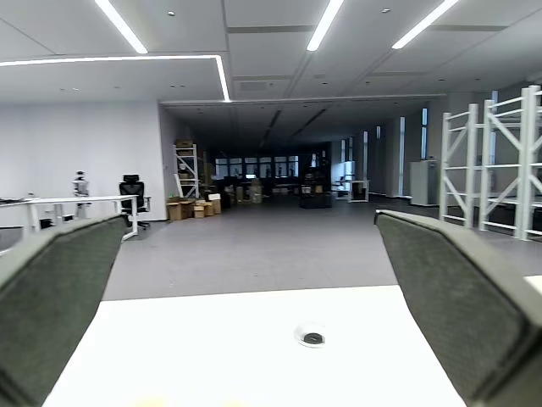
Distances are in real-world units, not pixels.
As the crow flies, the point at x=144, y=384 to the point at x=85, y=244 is 312 mm.
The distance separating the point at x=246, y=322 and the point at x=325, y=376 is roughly 163 mm.
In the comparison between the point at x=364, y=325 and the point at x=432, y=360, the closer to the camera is the point at x=432, y=360.
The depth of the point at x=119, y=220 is 89 mm.
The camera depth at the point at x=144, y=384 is 298 mm.
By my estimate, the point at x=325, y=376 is 308 mm from the camera.
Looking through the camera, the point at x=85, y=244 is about 69 mm away.
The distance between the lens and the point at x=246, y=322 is 430 mm.
